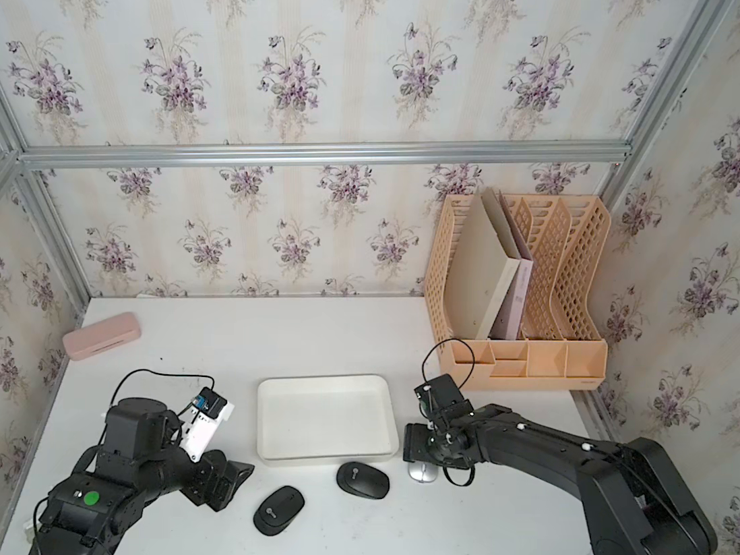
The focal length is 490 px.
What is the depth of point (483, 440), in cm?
64.9
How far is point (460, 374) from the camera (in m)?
1.015
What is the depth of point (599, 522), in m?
0.476
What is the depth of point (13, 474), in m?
0.963
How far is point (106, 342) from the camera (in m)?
1.110
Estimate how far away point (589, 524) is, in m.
0.487
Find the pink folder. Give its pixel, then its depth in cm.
(509, 325), 100.2 cm
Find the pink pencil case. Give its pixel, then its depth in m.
(91, 338), 1.115 m
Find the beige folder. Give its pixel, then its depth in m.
(482, 257), 1.003 m
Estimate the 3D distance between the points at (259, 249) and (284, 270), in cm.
8.7
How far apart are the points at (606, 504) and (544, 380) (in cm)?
61.8
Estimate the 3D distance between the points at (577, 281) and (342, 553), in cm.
80.3
